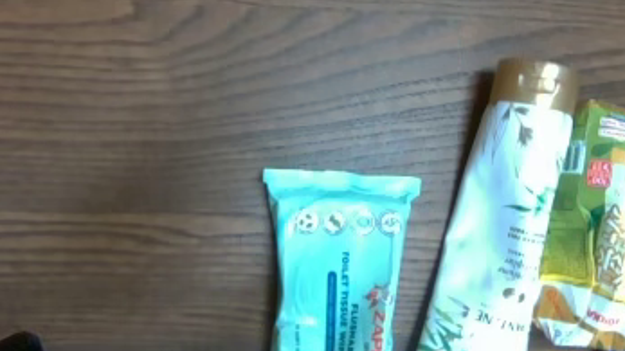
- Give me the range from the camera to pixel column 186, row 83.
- About 0.339 m.
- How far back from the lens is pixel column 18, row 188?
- About 0.328 m.
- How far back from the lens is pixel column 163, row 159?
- About 0.335 m.
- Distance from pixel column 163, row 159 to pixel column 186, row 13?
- About 0.086 m.
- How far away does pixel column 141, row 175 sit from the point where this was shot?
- About 0.334 m.
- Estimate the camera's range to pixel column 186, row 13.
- About 0.341 m.
